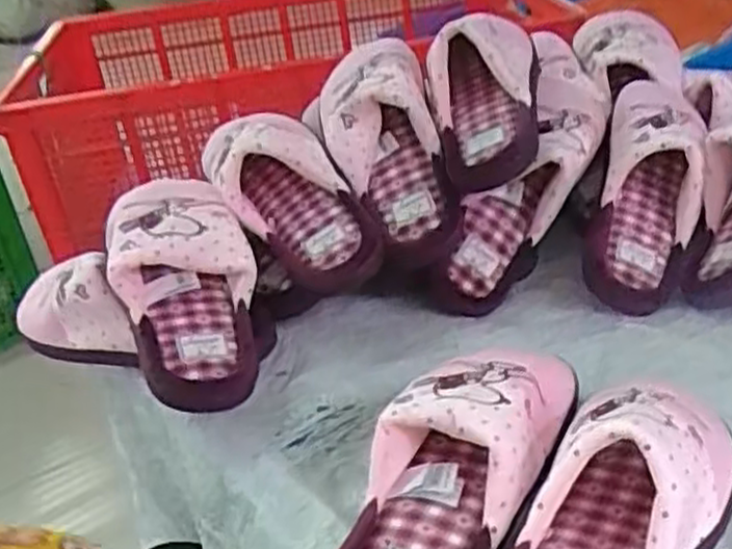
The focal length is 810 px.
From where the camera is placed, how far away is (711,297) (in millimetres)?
619

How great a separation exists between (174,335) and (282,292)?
11.1cm

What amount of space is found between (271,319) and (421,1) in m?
1.558

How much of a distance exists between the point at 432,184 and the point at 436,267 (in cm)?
7.0

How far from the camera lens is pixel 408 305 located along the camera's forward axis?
2.216 feet

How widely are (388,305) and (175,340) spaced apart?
0.188 m

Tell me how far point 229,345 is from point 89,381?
1060 millimetres

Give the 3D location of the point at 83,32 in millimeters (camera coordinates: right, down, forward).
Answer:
(-566, -486, 1661)

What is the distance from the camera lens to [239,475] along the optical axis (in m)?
0.536

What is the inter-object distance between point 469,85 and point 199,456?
1.261 ft

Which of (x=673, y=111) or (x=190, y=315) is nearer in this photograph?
(x=190, y=315)

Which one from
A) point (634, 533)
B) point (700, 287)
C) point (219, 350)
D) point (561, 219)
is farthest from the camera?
point (561, 219)

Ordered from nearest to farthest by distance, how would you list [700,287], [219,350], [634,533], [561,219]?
[634,533] < [219,350] < [700,287] < [561,219]

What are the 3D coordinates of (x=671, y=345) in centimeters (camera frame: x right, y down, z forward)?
(22.8, 5.3, 59.7)

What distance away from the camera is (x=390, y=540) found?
0.435 m

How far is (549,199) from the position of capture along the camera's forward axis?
2.166 feet

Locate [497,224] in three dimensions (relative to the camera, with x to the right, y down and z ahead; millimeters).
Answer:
(111, -43, 681)

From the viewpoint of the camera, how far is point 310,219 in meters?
0.658

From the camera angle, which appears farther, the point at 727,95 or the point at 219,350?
the point at 727,95

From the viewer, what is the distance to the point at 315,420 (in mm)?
567

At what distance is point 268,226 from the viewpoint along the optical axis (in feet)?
2.170

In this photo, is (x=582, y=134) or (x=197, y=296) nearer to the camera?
(x=197, y=296)

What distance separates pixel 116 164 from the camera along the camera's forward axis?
54.31 inches
